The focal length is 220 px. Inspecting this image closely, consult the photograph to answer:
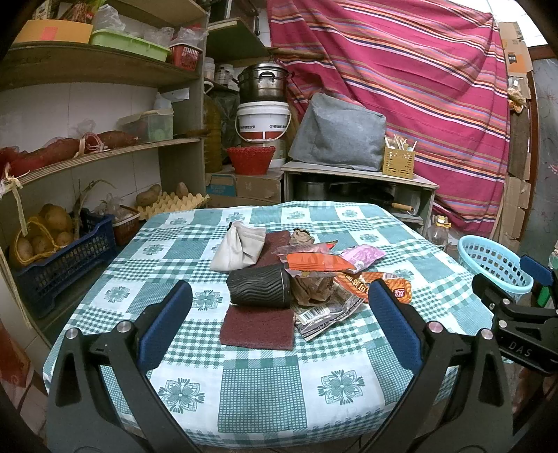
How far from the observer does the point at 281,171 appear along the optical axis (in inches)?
39.87

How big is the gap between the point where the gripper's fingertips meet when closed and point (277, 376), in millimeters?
132

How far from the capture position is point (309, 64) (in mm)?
1066

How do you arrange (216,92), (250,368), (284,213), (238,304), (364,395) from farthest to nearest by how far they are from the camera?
(216,92), (284,213), (238,304), (250,368), (364,395)

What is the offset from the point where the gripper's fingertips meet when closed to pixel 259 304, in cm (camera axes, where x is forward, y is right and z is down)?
(11.6, -2.3, 6.5)

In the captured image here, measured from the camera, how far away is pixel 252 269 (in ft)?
0.874

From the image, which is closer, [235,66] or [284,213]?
[284,213]

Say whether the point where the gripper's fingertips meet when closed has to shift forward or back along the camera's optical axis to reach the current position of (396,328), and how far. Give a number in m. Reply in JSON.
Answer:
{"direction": "back", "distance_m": 0.056}

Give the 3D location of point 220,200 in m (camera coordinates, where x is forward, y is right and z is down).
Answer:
(0.959, -0.265, -0.097)

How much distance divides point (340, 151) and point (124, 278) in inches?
39.33

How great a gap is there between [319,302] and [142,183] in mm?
928

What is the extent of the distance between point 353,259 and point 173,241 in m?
0.375

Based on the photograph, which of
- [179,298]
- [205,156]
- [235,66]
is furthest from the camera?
[235,66]

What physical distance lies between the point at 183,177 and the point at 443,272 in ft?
3.374

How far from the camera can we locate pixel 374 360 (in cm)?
18.7

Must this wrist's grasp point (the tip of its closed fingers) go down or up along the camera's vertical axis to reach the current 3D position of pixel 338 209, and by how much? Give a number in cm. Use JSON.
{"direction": "up", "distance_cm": 7.1}

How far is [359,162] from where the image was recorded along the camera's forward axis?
96.9 centimetres

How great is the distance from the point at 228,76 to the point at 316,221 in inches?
44.20

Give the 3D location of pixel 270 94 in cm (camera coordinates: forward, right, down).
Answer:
(100.3, -4.4, -67.8)

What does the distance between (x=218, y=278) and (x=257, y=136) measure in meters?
0.930

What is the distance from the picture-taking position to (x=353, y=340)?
218mm

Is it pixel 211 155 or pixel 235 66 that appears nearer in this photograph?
pixel 211 155

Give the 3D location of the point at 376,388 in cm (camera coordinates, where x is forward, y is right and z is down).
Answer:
(15.2, 9.8, 16.8)

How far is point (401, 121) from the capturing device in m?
1.038

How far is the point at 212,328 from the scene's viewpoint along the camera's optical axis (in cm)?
23.7

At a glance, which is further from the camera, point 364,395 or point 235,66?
point 235,66

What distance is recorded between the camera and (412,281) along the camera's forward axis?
306mm
